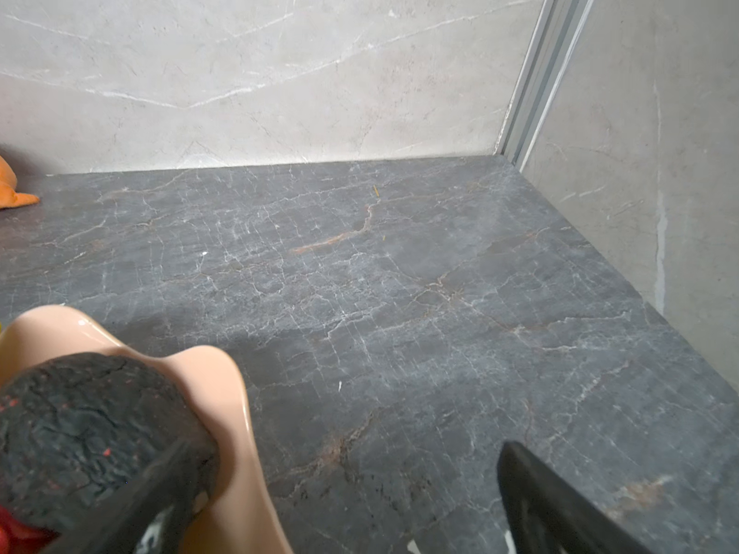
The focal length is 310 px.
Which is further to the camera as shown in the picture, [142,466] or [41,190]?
[41,190]

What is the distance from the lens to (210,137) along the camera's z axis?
1.301 feet

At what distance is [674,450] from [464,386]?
119 mm

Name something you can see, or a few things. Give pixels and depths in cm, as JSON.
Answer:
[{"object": "avocado", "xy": [83, 432], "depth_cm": 9.5}, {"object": "plate", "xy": [222, 383], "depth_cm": 12.9}]

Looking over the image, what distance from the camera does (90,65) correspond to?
33.1cm

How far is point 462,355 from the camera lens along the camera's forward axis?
22.5 centimetres

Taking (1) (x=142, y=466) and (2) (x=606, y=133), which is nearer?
(1) (x=142, y=466)

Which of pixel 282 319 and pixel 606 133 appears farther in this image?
pixel 606 133

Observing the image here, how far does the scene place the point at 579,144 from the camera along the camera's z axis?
0.384m

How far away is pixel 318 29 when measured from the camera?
35.3 cm

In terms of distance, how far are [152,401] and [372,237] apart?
0.227 m

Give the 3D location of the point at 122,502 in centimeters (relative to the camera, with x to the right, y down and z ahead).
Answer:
(-5.5, 4.7, 6.6)

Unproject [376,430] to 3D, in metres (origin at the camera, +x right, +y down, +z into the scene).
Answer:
(0.003, 0.085, 0.185)

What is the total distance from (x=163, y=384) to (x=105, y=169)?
0.421 m

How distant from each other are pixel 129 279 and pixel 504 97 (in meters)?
0.486

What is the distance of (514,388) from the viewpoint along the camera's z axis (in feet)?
0.688

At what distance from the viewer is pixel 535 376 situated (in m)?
0.217

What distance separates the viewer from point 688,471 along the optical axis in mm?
184
